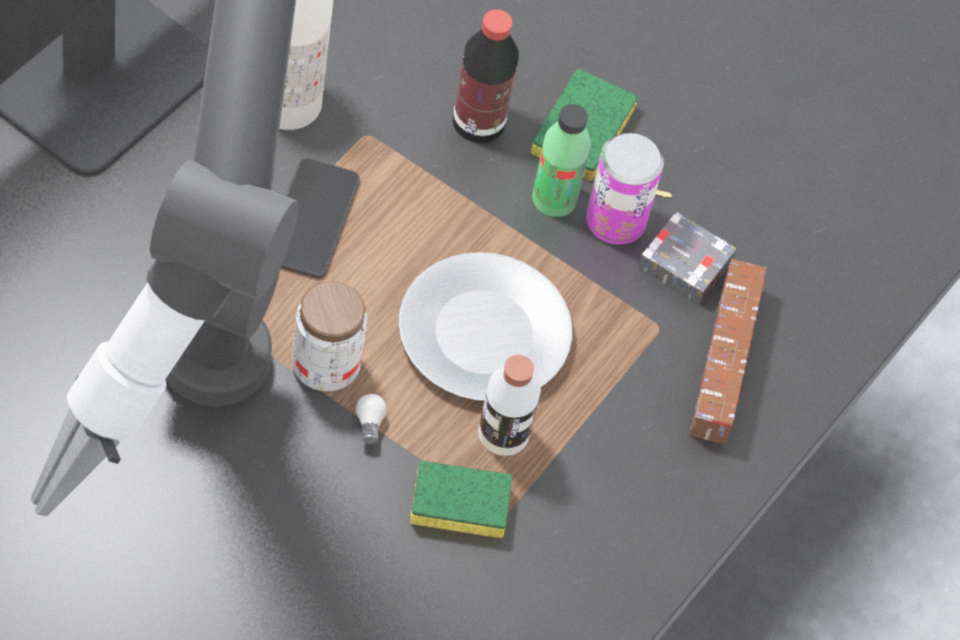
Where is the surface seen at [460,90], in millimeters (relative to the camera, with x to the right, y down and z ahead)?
(-21, -246, 3193)

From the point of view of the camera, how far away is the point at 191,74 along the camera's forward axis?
3.237 m

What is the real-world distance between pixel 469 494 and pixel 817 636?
91.3cm

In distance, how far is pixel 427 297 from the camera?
3.116 m

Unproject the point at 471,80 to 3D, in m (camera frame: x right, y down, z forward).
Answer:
(-0.009, -0.254, 3.158)

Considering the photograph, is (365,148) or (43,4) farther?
(365,148)

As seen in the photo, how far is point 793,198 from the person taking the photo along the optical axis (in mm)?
3250

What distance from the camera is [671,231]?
125.07 inches

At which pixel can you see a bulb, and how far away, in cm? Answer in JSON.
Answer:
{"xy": [370, 416], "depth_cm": 301.6}

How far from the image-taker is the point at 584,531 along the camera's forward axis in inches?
118.23

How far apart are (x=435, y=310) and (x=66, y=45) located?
19.24 inches

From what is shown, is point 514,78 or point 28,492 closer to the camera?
point 28,492

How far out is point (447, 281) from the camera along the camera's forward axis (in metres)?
3.130

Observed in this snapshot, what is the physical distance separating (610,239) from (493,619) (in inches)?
18.47

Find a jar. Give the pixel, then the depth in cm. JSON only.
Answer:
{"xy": [329, 336], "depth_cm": 296.4}

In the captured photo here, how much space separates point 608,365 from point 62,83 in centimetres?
66.7

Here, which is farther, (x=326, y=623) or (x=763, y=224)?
(x=763, y=224)

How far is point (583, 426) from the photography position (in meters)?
3.068

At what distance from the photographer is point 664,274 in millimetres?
3160
